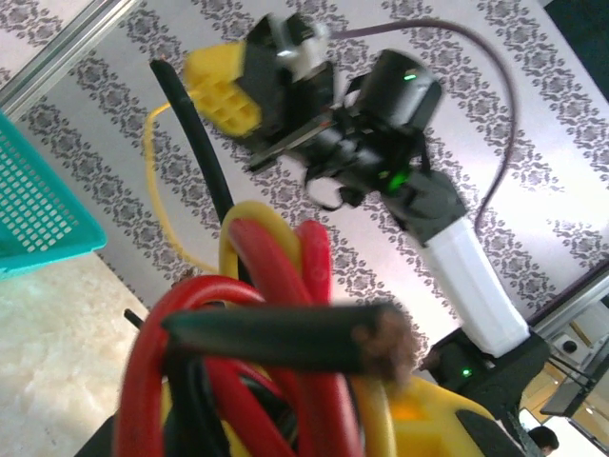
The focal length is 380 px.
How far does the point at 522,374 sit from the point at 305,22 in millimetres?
439

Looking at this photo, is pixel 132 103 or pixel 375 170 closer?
pixel 375 170

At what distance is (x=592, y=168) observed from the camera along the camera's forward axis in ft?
2.413

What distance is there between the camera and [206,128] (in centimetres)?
73.3

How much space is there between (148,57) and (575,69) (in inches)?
32.18

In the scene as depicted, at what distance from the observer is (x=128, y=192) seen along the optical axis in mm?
749

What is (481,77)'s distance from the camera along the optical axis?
0.716 metres

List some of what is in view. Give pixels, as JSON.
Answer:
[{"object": "cables", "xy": [275, 324]}]

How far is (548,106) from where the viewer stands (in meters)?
0.720

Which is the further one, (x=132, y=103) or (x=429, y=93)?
(x=132, y=103)

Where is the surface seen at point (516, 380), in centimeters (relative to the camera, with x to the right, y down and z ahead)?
(25.1, 17.1, 42.6)

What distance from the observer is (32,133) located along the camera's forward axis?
2.404 feet

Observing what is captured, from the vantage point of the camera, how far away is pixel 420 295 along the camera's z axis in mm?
780

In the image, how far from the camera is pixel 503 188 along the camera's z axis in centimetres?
74.6

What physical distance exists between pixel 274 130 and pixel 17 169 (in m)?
0.459

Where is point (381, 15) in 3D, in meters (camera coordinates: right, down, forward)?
(0.157, -0.409, 0.703)

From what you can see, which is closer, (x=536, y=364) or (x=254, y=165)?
(x=254, y=165)

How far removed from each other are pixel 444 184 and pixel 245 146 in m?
0.190
